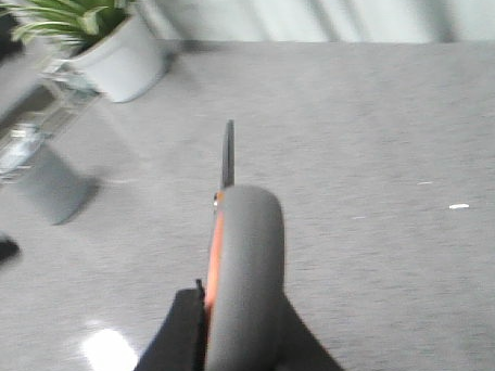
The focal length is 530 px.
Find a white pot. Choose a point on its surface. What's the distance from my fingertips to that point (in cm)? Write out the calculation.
Where the fingertips would meet: at (233, 327), depth ≈ 11.7 cm
White pot: at (125, 63), depth ≈ 103.2 cm
Forward = object depth − fingertip depth = 103.2 − 11.7 = 91.5 cm
Right of the fingertips ≈ -20.3 cm
Down from the fingertips ≈ -26.3 cm
Total distance = √(forward² + right² + down²) = √(91.5² + (-20.3)² + (-26.3)²) = 97.3 cm
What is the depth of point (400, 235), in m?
0.473
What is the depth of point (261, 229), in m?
0.084
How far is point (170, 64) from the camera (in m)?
1.145
